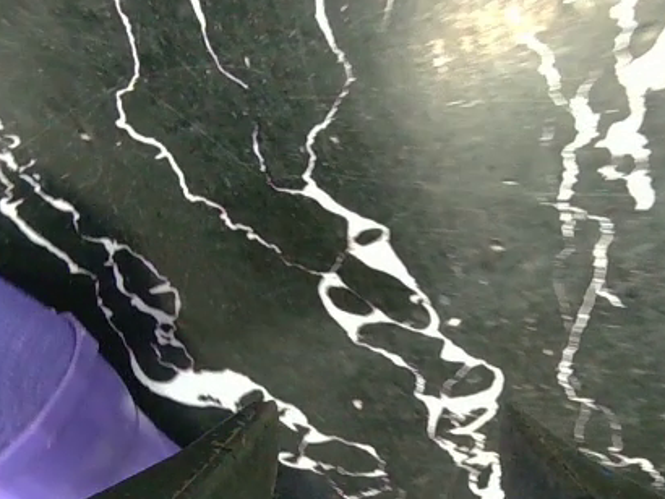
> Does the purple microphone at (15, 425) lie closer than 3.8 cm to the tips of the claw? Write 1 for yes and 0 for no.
0
